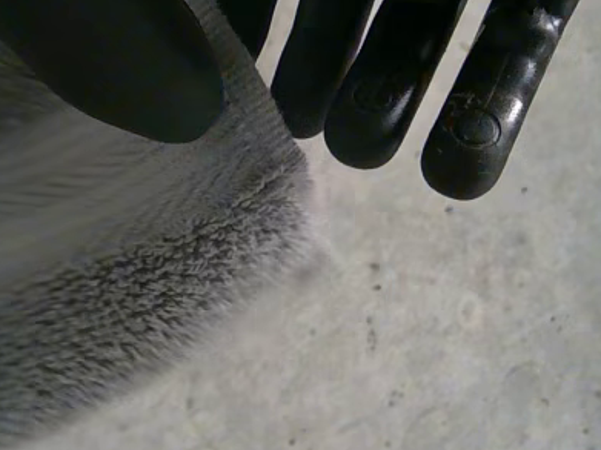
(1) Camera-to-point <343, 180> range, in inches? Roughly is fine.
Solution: 25
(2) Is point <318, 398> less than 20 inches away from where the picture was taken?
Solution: No.
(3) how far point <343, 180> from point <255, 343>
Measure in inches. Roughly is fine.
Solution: 8
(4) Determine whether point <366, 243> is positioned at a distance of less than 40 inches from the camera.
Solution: Yes.
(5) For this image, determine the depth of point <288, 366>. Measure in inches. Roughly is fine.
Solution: 24
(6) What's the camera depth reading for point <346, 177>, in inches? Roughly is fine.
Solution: 26
